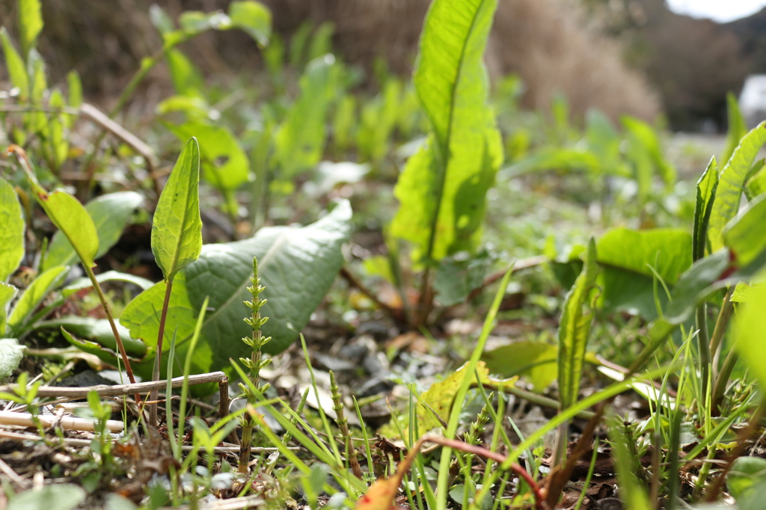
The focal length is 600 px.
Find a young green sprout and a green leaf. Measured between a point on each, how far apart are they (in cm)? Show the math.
Young green sprout: at (253, 363), depth ≈ 20.5 cm
Green leaf: at (228, 284), depth ≈ 26.2 cm
Offset across the image ≈ 3.4 cm
Depth offset = 26.2 - 20.5 = 5.7 cm
Straight-line distance = sqrt(offset across the image^2 + depth offset^2) = sqrt(3.4^2 + 5.7^2) = 6.6 cm
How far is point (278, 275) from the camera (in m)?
0.280
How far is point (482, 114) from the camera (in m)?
0.352
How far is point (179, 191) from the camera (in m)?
0.203
